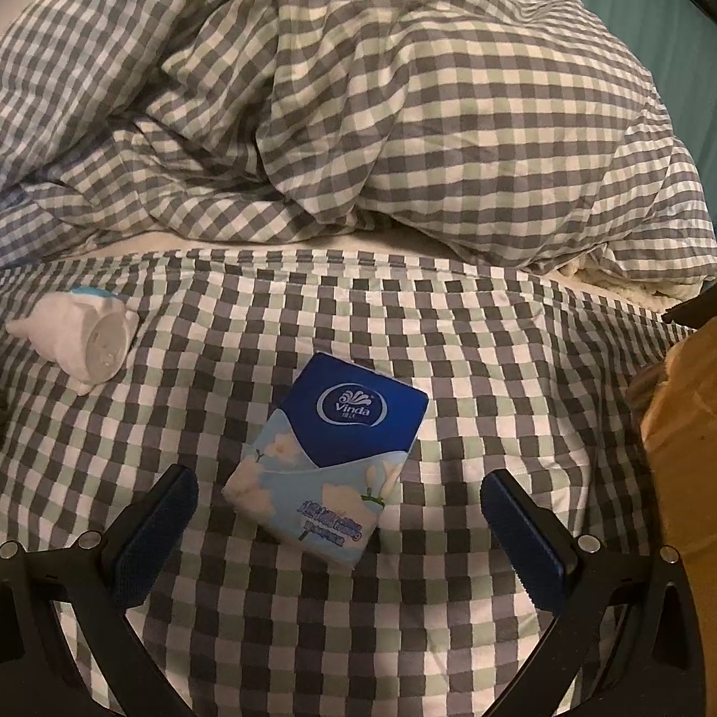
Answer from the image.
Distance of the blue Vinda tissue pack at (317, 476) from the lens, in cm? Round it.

11

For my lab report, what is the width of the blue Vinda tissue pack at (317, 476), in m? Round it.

0.05

